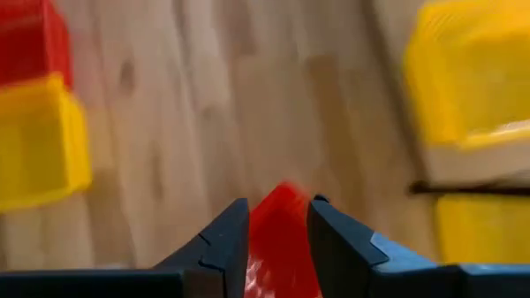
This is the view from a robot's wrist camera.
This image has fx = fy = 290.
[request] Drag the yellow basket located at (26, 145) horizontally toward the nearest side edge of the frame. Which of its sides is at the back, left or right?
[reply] right
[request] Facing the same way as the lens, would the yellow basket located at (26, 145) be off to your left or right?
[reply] left
